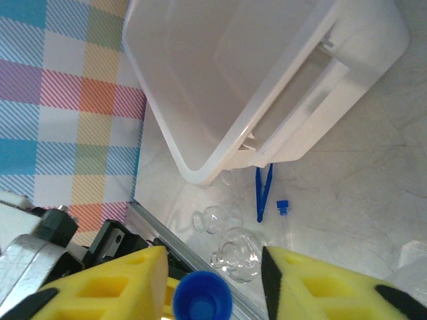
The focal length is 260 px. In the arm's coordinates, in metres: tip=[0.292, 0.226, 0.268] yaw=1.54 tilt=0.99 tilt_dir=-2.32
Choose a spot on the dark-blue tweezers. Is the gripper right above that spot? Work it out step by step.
Dark-blue tweezers: at (261, 193)
Spot straight below the gripper: (409, 215)
Error right in the picture ≈ -0.186 m
Error up in the picture ≈ 0.023 m
Picture right, in the arm's axes = (cos(yaw), sin(yaw)) = (cos(1.54), sin(1.54)) = (0.031, 1.000)
Picture up, in the arm's axes = (-sin(yaw), cos(yaw)) = (-1.000, 0.031)
Move = error right * picture right + error up * picture up = -0.186 * (0.031, 1.000) + 0.023 * (-1.000, 0.031) = (-0.029, -0.185) m
Target = tip + move = (0.292, 0.226) + (-0.029, -0.185) = (0.263, 0.041) m
Distance to move = sqrt((-0.029)^2 + (-0.185)^2) = 0.187 m
Lined up (within 0.02 m)? 0.187 >= 0.02, so no
